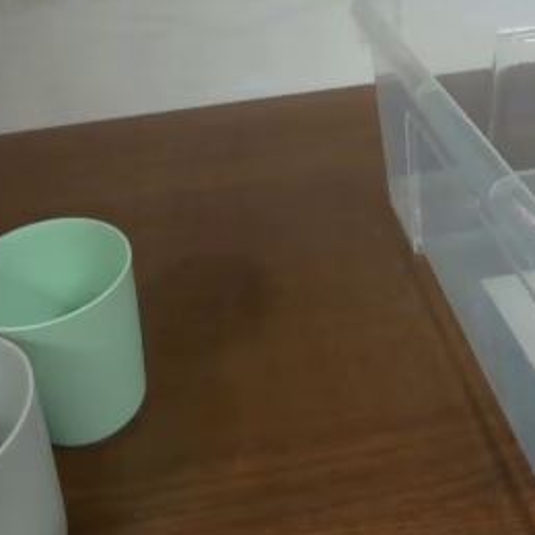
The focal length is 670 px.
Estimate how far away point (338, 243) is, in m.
0.418
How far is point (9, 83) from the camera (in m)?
0.605
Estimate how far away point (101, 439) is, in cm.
30.8
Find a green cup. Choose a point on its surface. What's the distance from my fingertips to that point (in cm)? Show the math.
Where the fingertips would meet: at (260, 422), depth ≈ 9.5 cm
Green cup: at (44, 293), depth ≈ 32.8 cm
Forward = object depth − fingertip depth = 32.8 − 9.5 = 23.3 cm
Right of the fingertips ≈ -10.9 cm
Down from the fingertips ≈ 1.9 cm
Straight-line distance = √(forward² + right² + down²) = √(23.3² + (-10.9)² + 1.9²) = 25.8 cm
